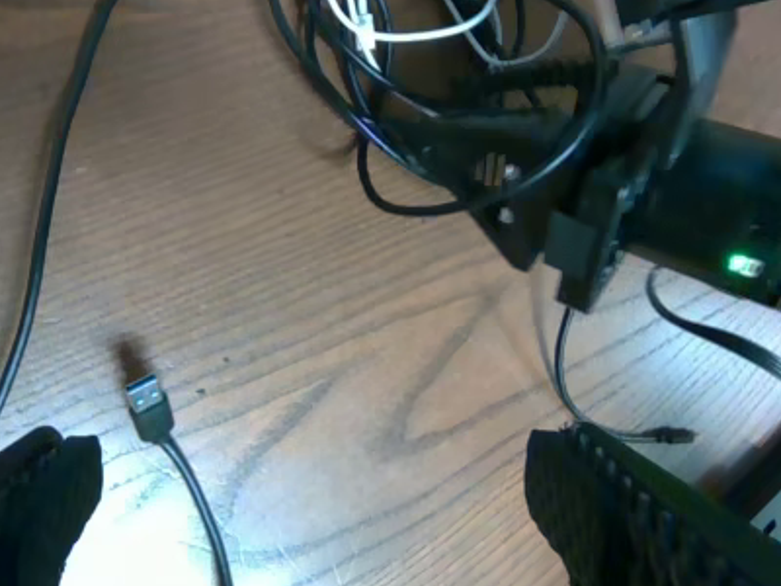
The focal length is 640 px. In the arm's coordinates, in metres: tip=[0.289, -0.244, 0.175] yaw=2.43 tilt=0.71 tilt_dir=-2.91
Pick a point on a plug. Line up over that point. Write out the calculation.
Plug: pixel (145, 395)
Where the gripper would land: (109, 362)
Error right in the image ≈ 0.015 m
Error up in the image ≈ -0.014 m
Image right, in the arm's axes = (cos(yaw), sin(yaw)) = (cos(2.43), sin(2.43)) = (-0.757, 0.653)
Image up, in the arm's axes = (-sin(yaw), cos(yaw)) = (-0.653, -0.757)
Move = error right * image right + error up * image up = 0.015 * (-0.757, 0.653) + (-0.014) * (-0.653, -0.757) = (-0.002, 0.020) m
New position = tip + move = (0.289, -0.244) + (-0.002, 0.020) = (0.287, -0.224) m
Length of the move = sqrt((-0.002)^2 + 0.020^2) = 0.02010 m
Lined up before the move (within 0.02 m)? 0.02010 >= 0.02, so no
